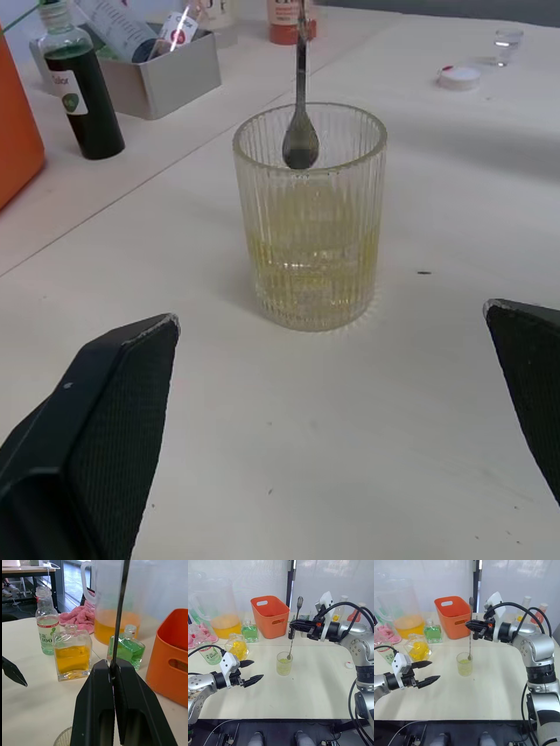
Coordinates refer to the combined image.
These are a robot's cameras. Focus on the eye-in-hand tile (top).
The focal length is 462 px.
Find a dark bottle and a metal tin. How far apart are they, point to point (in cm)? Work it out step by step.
Dark bottle: pixel (84, 88), depth ~ 35.9 cm
Metal tin: pixel (156, 70), depth ~ 43.2 cm
Offset across the image ~ 5.9 cm
Depth offset = 43.2 - 35.9 = 7.3 cm
Total distance = sqrt(offset across the image**2 + depth offset**2) = sqrt(5.9**2 + 7.3**2) = 9.4 cm
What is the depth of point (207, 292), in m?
0.270
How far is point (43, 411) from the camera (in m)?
0.063
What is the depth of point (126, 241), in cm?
31.5
